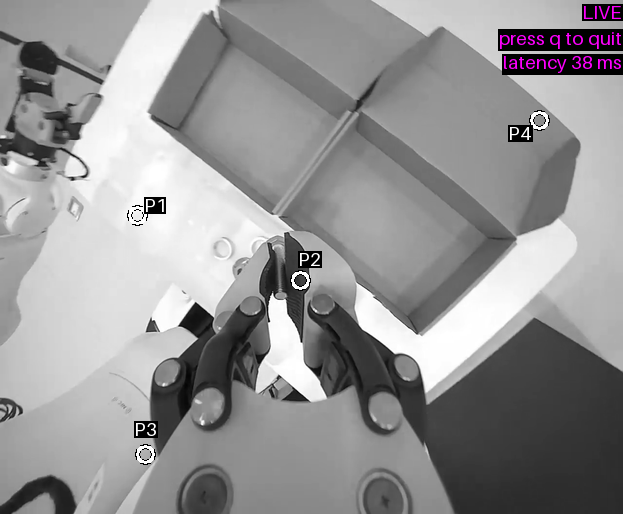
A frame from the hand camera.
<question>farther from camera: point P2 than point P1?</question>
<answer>no</answer>
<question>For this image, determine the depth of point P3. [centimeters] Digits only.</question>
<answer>39.6</answer>
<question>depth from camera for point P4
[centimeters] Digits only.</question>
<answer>37.6</answer>
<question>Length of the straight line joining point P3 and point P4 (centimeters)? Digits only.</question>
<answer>92.9</answer>
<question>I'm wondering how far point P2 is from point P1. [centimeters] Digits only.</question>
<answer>59.7</answer>
